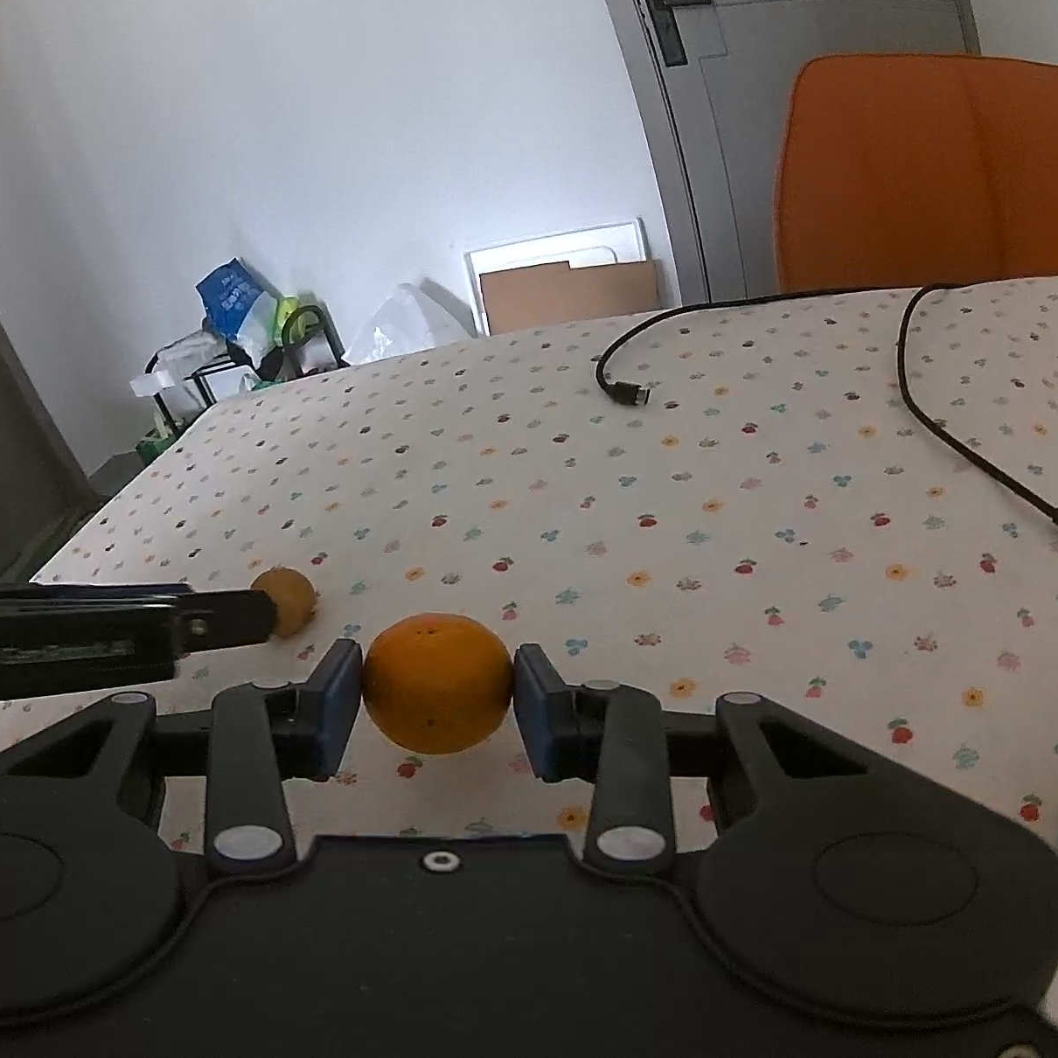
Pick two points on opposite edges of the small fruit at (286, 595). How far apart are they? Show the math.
Physical size ≈ 2.6 cm
Edges: (273, 568), (303, 628)
Size in pixels = sqrt((303 - 273)^2 + (628 - 568)^2) = 67 px
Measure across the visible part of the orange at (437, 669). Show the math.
Physical size ≈ 2.9 cm
Edges: (437, 614), (437, 754)
Size in pixels = 754 - 614 = 140 px
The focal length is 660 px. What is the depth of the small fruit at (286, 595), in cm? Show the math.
Distance from the camera = focal length * physical size / size in pixels = 660 * 2.6 / 67 = 25.6 cm
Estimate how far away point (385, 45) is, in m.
1.307
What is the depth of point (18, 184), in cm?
183.9
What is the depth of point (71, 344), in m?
2.234
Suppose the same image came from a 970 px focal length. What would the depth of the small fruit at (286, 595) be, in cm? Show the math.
Distance from the camera = focal length * physical size / size in pixels = 970 * 2.6 / 67 = 37.6 cm
